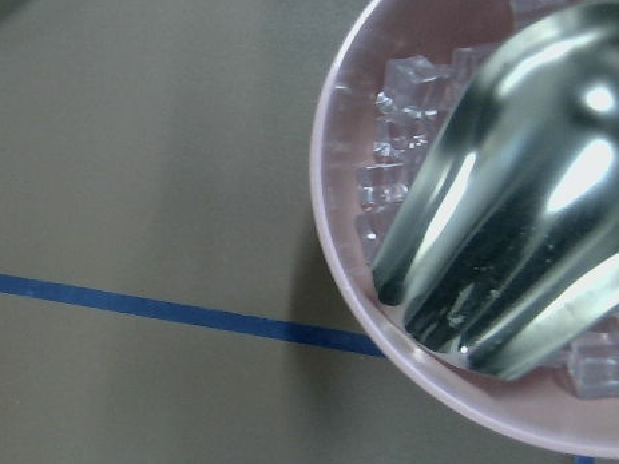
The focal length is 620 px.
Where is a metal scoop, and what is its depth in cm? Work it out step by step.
Pixel: (519, 241)
Opposite edges: (512, 38), (512, 379)
Size in the image = 379 - 38 = 341 px
True size ≈ 13.3 cm
Distance = focal length × true size / size in the image = 620 × 13.3 / 341 = 24.2 cm
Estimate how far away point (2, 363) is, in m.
0.34
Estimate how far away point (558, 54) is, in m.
0.23
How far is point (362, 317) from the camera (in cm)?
22.8
